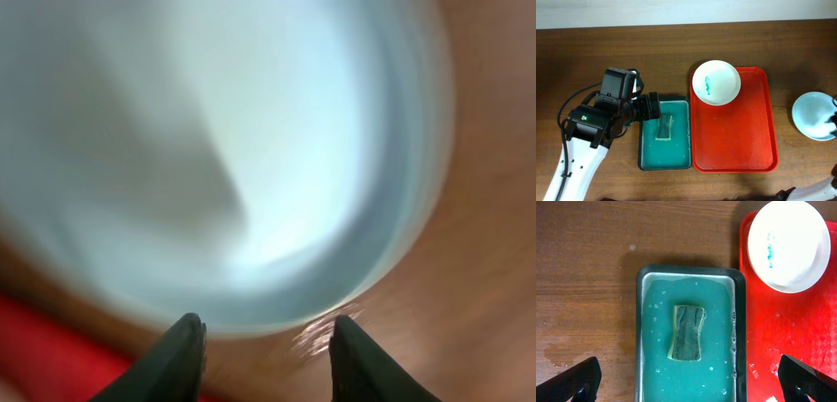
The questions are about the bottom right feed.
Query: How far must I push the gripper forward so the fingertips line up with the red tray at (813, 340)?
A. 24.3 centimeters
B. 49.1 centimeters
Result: A
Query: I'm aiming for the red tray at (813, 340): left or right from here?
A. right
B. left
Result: A
